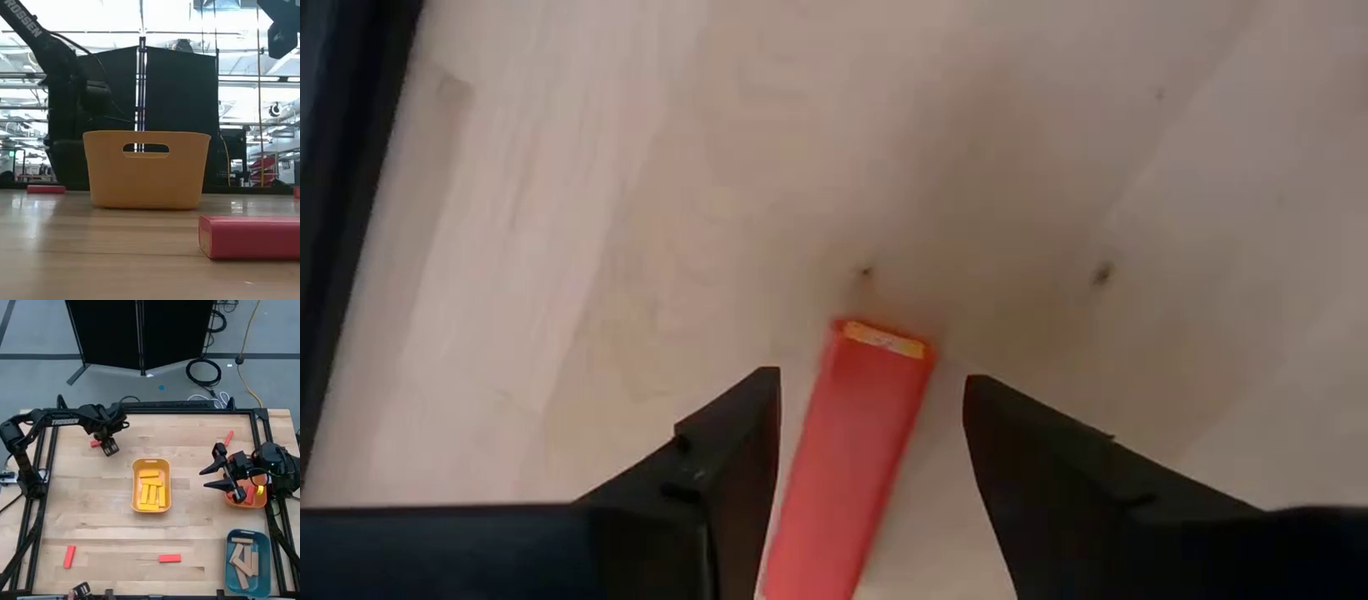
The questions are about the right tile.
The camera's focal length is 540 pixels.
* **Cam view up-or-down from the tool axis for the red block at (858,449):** down
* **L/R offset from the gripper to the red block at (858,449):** 0.2 in left
